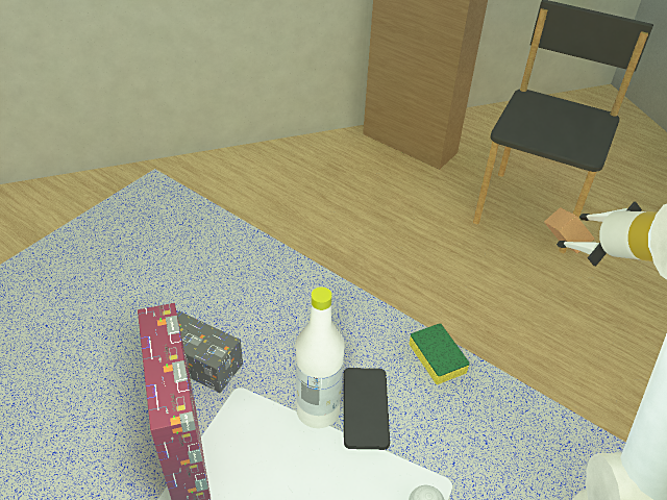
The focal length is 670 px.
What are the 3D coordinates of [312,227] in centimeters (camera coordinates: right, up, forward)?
(-9.2, 9.6, 290.3)

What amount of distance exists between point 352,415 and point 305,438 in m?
0.09

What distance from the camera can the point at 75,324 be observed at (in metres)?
1.30

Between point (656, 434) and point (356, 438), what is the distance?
476 mm

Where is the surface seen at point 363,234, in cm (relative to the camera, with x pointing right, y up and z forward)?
(12.7, 6.5, 288.1)

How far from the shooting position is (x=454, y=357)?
123.1 cm

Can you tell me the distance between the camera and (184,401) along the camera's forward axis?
866 mm

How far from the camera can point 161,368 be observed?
2.958ft

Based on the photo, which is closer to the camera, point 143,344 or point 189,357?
point 143,344

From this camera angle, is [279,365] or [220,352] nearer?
[220,352]

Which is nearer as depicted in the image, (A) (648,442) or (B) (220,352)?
(A) (648,442)

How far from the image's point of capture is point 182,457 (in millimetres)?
900

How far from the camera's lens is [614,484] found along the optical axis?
89.0 centimetres

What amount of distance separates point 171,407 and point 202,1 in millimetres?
2289

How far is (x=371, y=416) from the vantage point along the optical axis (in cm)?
116.3

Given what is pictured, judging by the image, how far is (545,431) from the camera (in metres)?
1.16

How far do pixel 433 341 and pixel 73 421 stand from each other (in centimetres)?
64.9
